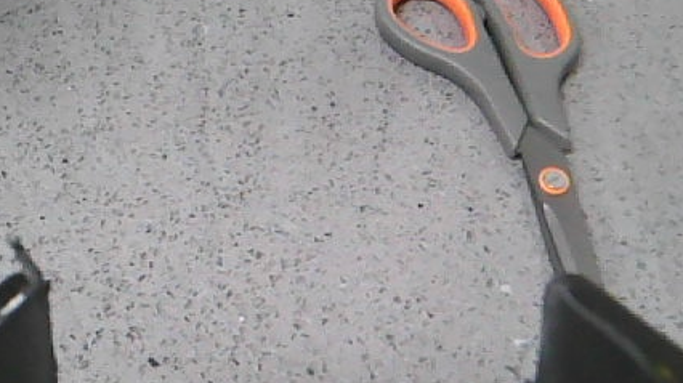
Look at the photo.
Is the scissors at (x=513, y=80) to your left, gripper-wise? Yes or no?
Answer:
no
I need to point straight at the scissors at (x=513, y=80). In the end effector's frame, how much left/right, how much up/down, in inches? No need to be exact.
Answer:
3 right; 1 down
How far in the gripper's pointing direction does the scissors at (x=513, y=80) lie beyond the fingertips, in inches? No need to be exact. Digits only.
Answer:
8
